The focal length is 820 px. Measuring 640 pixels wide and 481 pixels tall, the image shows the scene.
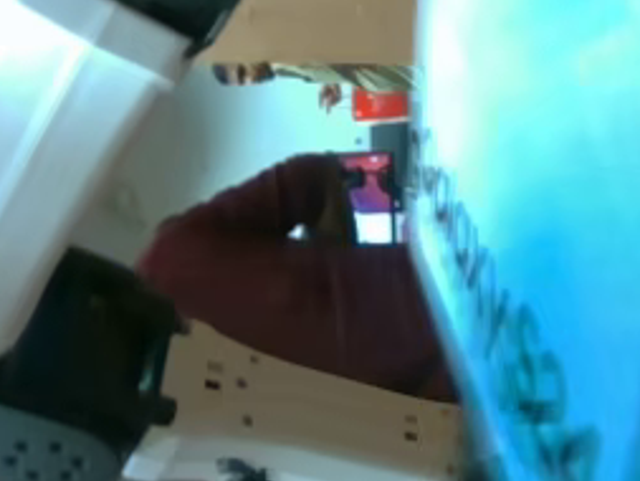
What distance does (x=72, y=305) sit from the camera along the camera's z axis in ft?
1.198

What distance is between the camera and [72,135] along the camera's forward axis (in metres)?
0.260

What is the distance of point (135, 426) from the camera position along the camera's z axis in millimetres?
356

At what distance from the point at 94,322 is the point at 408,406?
0.530ft

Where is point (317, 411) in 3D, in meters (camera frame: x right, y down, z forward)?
(0.000, 0.082, 0.401)

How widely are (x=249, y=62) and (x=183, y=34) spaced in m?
0.729

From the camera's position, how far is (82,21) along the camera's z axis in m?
0.222

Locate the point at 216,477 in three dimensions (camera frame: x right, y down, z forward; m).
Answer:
(-0.046, 0.108, 0.387)

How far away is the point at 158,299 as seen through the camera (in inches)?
15.54

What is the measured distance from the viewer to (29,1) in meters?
0.219

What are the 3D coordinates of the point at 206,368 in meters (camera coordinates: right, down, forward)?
(-0.051, 0.058, 0.387)

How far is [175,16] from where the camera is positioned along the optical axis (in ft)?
0.717

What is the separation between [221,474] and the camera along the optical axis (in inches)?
15.18

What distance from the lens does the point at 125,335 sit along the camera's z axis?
374 mm
